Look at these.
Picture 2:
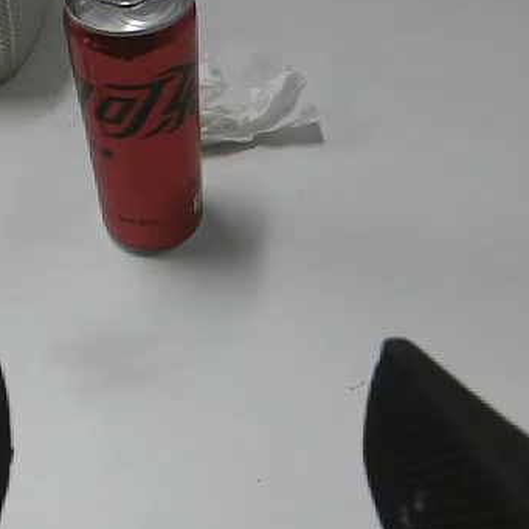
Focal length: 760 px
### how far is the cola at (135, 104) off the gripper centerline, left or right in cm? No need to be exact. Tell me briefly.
2cm to the left, more or less.

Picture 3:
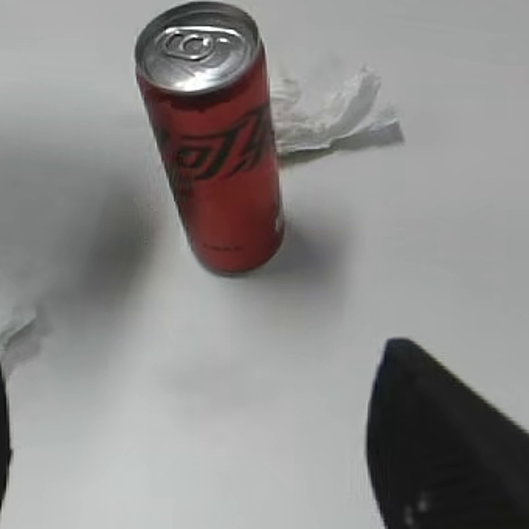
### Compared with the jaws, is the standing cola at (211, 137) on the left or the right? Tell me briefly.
The answer is right.

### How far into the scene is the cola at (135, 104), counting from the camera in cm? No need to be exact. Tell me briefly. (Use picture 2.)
I'd estimate 32cm.

